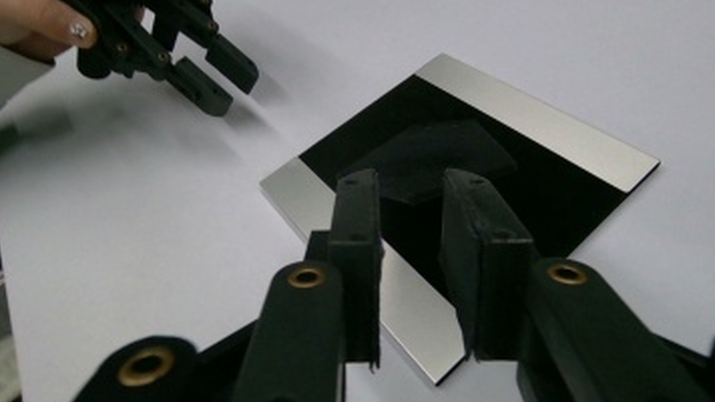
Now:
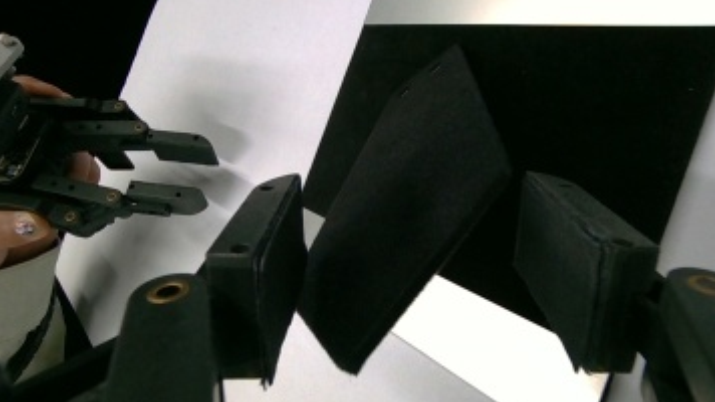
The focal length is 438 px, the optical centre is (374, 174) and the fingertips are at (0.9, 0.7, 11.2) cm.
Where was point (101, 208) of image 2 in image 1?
[145, 58]
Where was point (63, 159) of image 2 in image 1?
[133, 4]
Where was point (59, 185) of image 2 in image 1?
[125, 20]
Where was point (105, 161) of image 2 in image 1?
[154, 29]
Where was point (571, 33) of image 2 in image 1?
[545, 152]
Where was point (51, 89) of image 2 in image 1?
out of view
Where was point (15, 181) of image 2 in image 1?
out of view
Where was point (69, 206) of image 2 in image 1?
[122, 39]
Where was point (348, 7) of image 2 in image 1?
[405, 57]
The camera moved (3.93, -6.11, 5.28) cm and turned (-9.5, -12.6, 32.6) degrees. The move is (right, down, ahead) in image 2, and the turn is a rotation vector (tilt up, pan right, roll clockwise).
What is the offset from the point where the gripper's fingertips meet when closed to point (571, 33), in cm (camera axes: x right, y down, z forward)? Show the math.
Match in image 1: (545, 152)
Lens distortion: small
Without the rotation = (545, 152) rotated by (9.5, 12.6, -32.6) degrees = (604, -59)
Parallax in y = -59 - 33 = -92 px
Pixels from centre = -59 - 174 = -233 px
Depth = (focal length · move down - pixels from centre · move ahead) / parallax = (438 · (-6.11) - (-233) · 5.28) / (-92) = (-2676.18 - (-1230.24)) / (-92) = -1445.94 / (-92) = 15.7 cm
Right of the camera = (x - centre x) · depth / focal length = (571 - 374) · 15.7 / 438 = 7.1 cm
Down from the camera = (y - centre y) · depth / focal length = (33 - 174) · 15.7 / 438 = -5.1 cm
Offset = (right, down, depth) - fingertips = (7.1, -5.1, 15.7) - (0.9, 0.7, 11.2) = (6.2, -5.8, 4.5) cm
Between the fingers? no
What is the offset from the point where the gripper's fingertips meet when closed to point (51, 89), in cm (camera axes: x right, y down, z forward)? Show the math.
Match in image 1: out of view, so can't triangulate
Depth by eye ≈ 26.0 cm
Right of the camera ≈ -19.4 cm
Down from the camera ≈ -5.1 cm
Offset = (right, down, depth) - fingertips = (-19.4, -5.1, 26.0) - (0.9, 0.7, 11.2) = (-20.3, -5.8, 14.8) cm
Between the fingers? no
